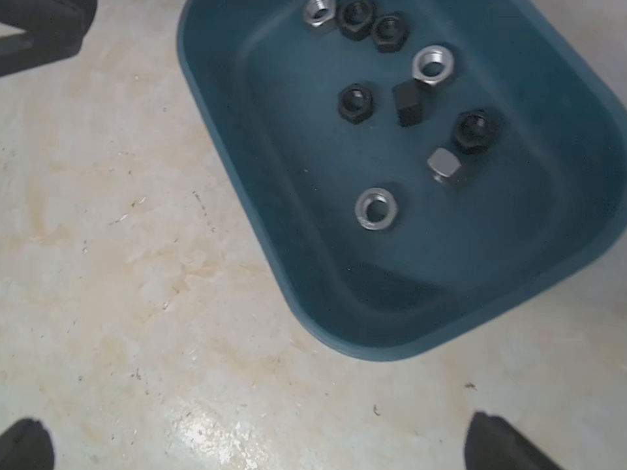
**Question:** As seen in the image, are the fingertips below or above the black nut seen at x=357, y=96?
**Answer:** The fingertips appear below the black nut seen at x=357, y=96 in the image.

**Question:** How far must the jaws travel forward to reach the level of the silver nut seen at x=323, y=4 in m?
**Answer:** The silver nut seen at x=323, y=4: 0.267 m.

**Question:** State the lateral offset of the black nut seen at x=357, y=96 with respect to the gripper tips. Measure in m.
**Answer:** Something like 0.062 m to the right.

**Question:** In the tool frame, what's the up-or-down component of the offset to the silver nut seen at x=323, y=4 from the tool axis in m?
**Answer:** 0.050 m up relative to the gripper axis.

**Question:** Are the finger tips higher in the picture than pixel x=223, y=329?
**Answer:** No.

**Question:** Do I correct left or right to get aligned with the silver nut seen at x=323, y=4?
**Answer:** Going by the photo, right.

